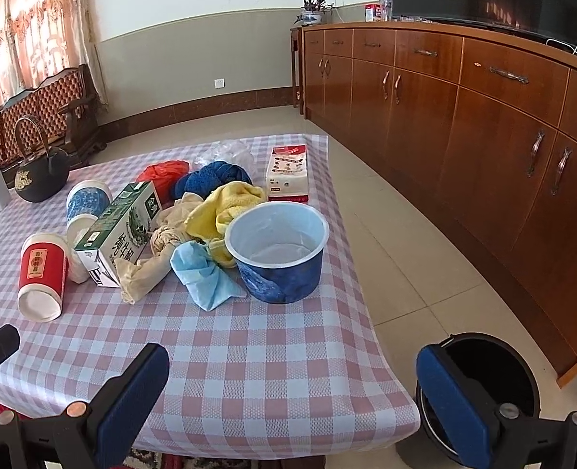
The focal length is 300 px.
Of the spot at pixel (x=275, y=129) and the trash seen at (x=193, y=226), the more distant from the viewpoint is the spot at pixel (x=275, y=129).
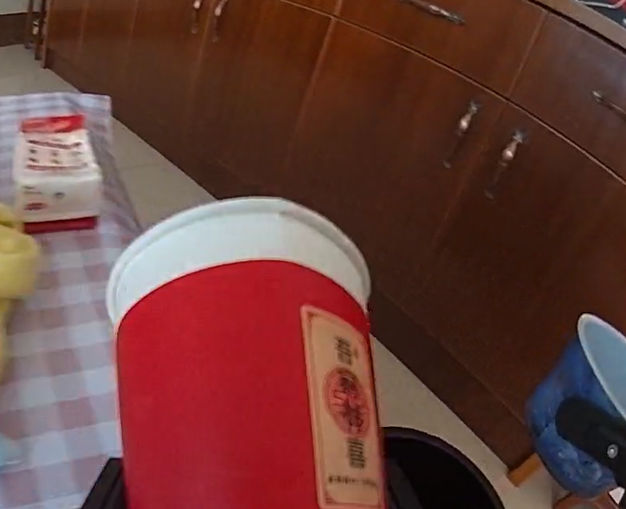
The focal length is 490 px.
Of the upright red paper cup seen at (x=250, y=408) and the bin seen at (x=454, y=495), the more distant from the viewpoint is the bin.
